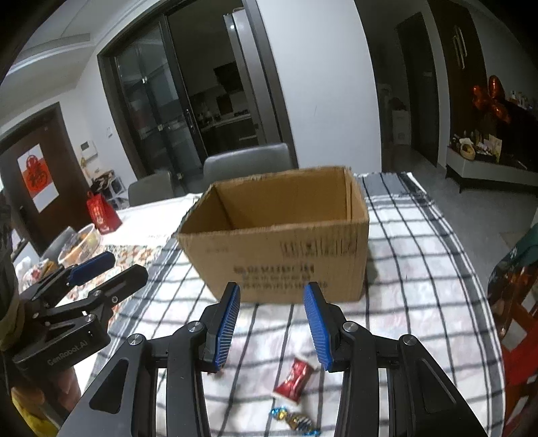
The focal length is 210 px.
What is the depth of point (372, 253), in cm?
34.1
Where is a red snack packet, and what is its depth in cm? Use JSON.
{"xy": [290, 390], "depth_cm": 18.7}
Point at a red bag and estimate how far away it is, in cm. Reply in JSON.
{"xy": [105, 219], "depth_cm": 69.5}
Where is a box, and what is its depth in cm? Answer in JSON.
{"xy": [271, 232], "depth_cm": 21.1}
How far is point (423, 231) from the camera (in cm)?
34.2
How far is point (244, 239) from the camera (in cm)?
22.3
